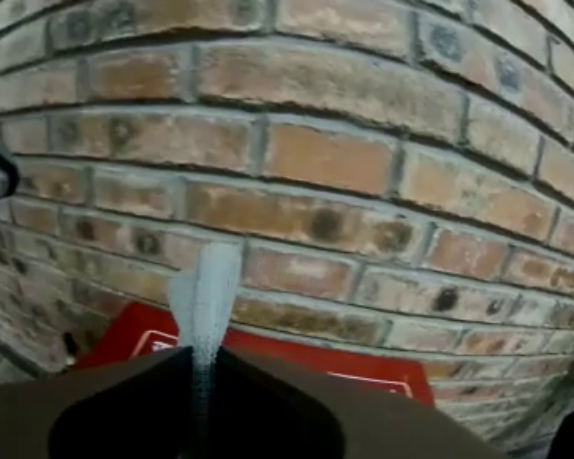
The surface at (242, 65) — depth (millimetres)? That's 177 millimetres.
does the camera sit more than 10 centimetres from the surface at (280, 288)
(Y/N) Y.
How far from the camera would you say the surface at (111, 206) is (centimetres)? Around 21.7 centimetres.
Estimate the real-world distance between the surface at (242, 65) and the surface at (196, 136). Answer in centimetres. approx 7.4 centimetres
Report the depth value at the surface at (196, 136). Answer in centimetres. Approximately 19.7 centimetres.
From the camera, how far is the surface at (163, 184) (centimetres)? Roughly 21.1 centimetres.
